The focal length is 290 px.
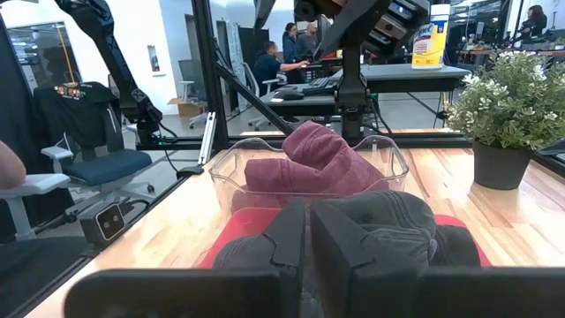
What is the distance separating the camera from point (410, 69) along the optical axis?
40.96 inches

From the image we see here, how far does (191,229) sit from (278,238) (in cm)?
41.7

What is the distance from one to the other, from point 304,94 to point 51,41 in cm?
378.8

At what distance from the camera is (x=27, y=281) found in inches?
15.19

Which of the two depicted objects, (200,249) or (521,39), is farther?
(521,39)

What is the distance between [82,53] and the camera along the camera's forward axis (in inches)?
138.01

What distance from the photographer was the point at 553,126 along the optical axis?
1.247 ft

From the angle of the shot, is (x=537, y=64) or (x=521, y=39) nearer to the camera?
(x=537, y=64)

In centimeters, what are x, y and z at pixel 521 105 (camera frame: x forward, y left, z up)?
(39.7, -33.6, 7.7)

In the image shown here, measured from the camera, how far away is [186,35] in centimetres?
374.8

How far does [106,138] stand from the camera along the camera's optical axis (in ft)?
6.323

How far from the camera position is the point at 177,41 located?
3.731m

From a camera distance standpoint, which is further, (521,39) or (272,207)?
(521,39)

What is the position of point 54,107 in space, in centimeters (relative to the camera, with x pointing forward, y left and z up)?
(176.2, 141.1, 33.1)

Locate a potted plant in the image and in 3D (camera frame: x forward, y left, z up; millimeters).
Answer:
(512, 106), at (400, -326, 76)

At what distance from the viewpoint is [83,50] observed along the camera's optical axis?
11.494 feet

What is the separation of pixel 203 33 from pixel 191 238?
48.6 cm

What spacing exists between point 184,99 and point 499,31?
13.408 feet
